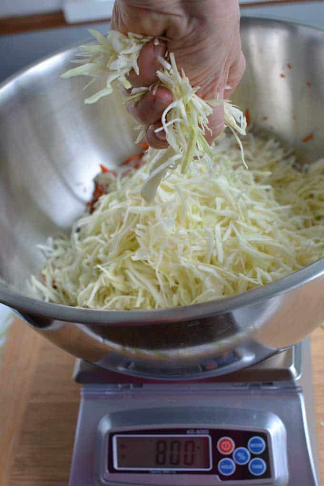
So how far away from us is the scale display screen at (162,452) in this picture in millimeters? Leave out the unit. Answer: 502
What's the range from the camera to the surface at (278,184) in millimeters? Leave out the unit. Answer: 627
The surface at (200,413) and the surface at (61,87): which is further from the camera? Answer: surface at (61,87)
